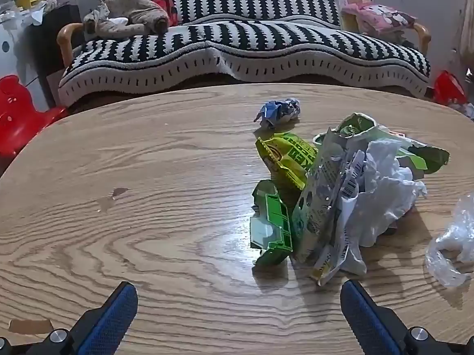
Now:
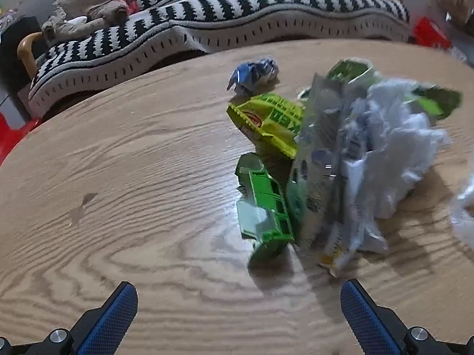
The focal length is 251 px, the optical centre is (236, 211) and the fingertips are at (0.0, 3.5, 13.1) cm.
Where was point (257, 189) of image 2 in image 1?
[270, 209]
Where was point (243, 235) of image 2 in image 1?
[251, 244]
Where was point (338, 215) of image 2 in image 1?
[330, 239]
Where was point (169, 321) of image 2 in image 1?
[179, 303]
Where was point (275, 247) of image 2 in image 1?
[277, 255]
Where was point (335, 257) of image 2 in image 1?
[323, 272]
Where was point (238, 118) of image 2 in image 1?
[263, 150]
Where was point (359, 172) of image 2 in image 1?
[351, 207]
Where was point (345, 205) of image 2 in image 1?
[336, 232]
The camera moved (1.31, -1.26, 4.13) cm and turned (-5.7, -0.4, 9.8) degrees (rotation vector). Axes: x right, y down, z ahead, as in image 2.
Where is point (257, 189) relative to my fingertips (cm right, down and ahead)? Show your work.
Match in image 1: (270, 209)
Lens distortion: small
Corrected for the turn = (270, 209) rotated by (5.7, 0.4, -9.8) degrees = (269, 178)
Shift in x = 269 − 257 = 12 px
Pixels from centre = 269 − 236 = 33 px
Depth = (focal length × move right − pixels from centre × move ahead) / shift = (251 × 1.31 − 33 × 4.13) / 12 = (328.81 − 136.29) / 12 = 192.52 / 12 = 16.0 cm
Right of the camera = (x − centre x) × depth / focal length = (257 − 236) × 16.0 / 251 = 1.3 cm
Down from the camera = (y − centre y) × depth / focal length = (189 − 211) × 16.0 / 251 = -1.4 cm
From the fingertips = (right, down, depth) − fingertips = (1.3, -1.4, 16.0) − (0.0, 3.5, 13.1) = (1.3, -4.9, 2.9) cm
Would closing now pinch that exact spot? no
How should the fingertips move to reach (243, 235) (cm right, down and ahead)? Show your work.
Match in image 1: (251, 244)
Lens distortion: small
Corrected for the turn = (251, 244) rotated by (5.7, 0.4, -9.8) degrees = (256, 216)
Shift in y = 216 − 235 = -19 px
Pixels from centre = 216 − 211 = 5 px
Depth = (focal length × move down − pixels from centre × move ahead) / shift = (251 × (-1.26) − 5 × 4.13) / (-19) = (-316.26 − 20.65) / (-19) = -336.91 / (-19) = 17.7 cm
Right of the camera = (x − centre x) × depth / focal length = (243 − 236) × 17.7 / 251 = 0.5 cm
Down from the camera = (y − centre y) × depth / focal length = (235 − 211) × 17.7 / 251 = 1.7 cm
From the fingertips = (right, down, depth) − fingertips = (0.5, 1.7, 17.7) − (0.0, 3.5, 13.1) = (0.5, -1.8, 4.6) cm
Would closing now pinch that exact spot? no
